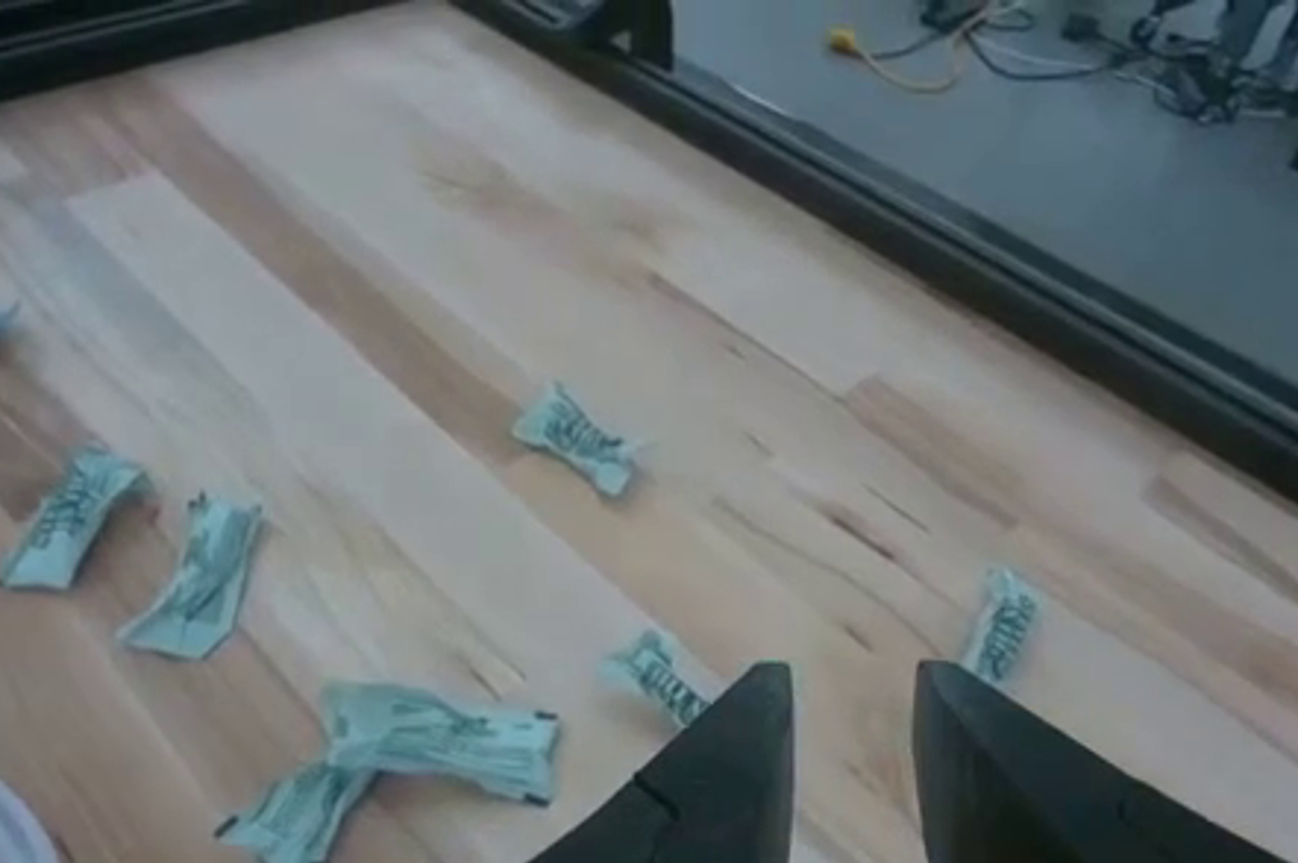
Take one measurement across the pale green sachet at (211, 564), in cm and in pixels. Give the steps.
Real size: about 5.2 cm
Opposite edges: (163, 652), (243, 508)
Size in the image = sqrt((243 - 163)^2 + (652 - 508)^2) = 165 px
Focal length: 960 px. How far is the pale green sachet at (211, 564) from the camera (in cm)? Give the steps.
Distance from the camera = focal length * real size / size in the image = 960 * 5.2 / 165 = 30.3 cm
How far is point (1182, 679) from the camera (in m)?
0.322
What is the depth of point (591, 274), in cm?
43.6
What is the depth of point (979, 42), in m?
2.796
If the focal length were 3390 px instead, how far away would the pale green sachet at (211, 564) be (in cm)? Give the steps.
Distance from the camera = focal length * real size / size in the image = 3390 * 5.2 / 165 = 106.8 cm
